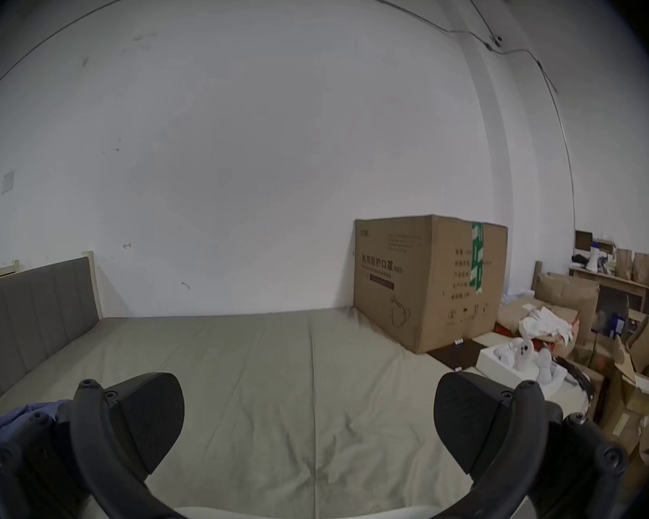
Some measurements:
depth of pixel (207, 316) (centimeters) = 102
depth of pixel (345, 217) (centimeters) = 122
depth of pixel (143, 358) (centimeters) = 57
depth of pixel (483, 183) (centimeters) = 155
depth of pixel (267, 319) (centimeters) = 104
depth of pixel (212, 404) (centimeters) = 44
